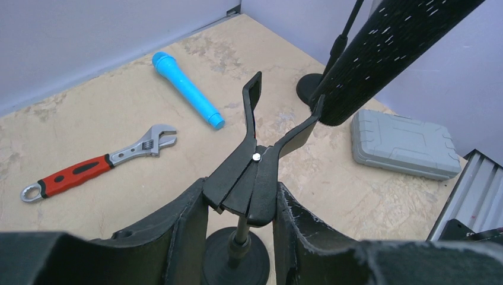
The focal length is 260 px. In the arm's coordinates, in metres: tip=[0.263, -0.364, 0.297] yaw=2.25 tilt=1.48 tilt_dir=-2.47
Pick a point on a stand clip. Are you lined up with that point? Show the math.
Stand clip: at (254, 172)
Going straight down, the gripper lands at: (241, 186)
Gap right in the picture ≈ 0.006 m
Gap up in the picture ≈ -0.001 m
Picture right, in the arm's axes = (cos(yaw), sin(yaw)) = (cos(2.25), sin(2.25)) = (-0.628, 0.778)
Picture up, in the arm's axes = (-sin(yaw), cos(yaw)) = (-0.778, -0.628)
Move = gap right × picture right + gap up × picture up = 0.006 × (-0.628, 0.778) + (-0.001) × (-0.778, -0.628) = (-0.003, 0.005) m
Target = tip + move = (0.263, -0.364) + (-0.003, 0.005) = (0.260, -0.359) m
Length of the move = √((-0.003)² + 0.005²) = 0.006 m
Lined up (within 0.02 m)? 0.006 < 0.02, so yes
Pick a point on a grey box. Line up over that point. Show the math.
Grey box: at (403, 146)
Going straight down, the gripper lands at: (241, 186)
Gap right in the picture ≈ 0.317 m
Gap up in the picture ≈ 0.219 m
Picture right, in the arm's axes = (cos(yaw), sin(yaw)) = (cos(2.25), sin(2.25)) = (-0.628, 0.778)
Picture up, in the arm's axes = (-sin(yaw), cos(yaw)) = (-0.778, -0.628)
Move = gap right × picture right + gap up × picture up = 0.317 × (-0.628, 0.778) + 0.219 × (-0.778, -0.628) = (-0.369, 0.109) m
Target = tip + move = (0.263, -0.364) + (-0.369, 0.109) = (-0.106, -0.255) m
Length of the move = √((-0.369)² + 0.109²) = 0.385 m
Lined up before moving (within 0.02 m)? 0.385 ≥ 0.02, so no
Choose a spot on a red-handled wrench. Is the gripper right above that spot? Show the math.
Red-handled wrench: at (88, 169)
Going straight down, the gripper lands at: (241, 186)
Gap right in the picture ≈ -0.247 m
Gap up in the picture ≈ 0.153 m
Picture right, in the arm's axes = (cos(yaw), sin(yaw)) = (cos(2.25), sin(2.25)) = (-0.628, 0.778)
Picture up, in the arm's axes = (-sin(yaw), cos(yaw)) = (-0.778, -0.628)
Move = gap right × picture right + gap up × picture up = -0.247 × (-0.628, 0.778) + 0.153 × (-0.778, -0.628) = (0.036, -0.288) m
Target = tip + move = (0.263, -0.364) + (0.036, -0.288) = (0.299, -0.652) m
Length of the move = √(0.036² + (-0.288)²) = 0.290 m
Lined up (within 0.02 m)? 0.290 ≥ 0.02, so no
